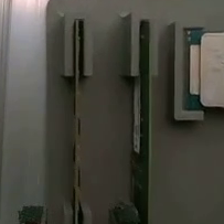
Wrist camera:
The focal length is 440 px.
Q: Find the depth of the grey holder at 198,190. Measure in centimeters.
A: 27.7 cm.
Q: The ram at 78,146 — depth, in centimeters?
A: 25.7 cm.
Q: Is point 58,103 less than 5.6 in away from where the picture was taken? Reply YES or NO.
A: NO.
